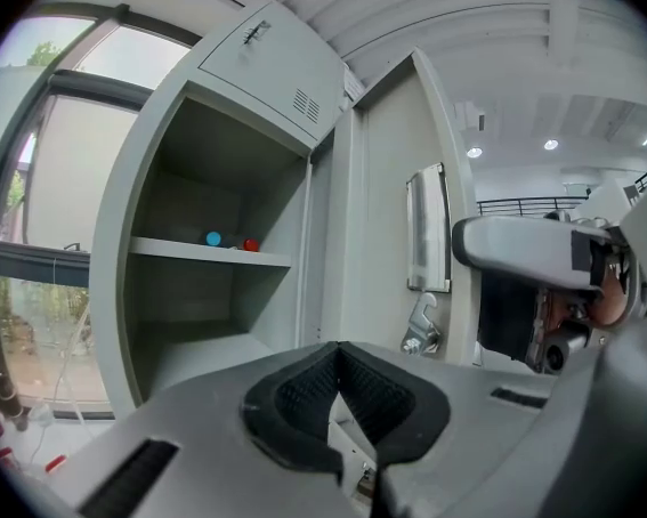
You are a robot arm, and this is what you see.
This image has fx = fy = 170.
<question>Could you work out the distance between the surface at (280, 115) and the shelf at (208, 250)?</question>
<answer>253 mm</answer>
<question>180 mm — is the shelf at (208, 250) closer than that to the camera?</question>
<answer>no</answer>
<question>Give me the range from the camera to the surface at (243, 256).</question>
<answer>270 mm</answer>
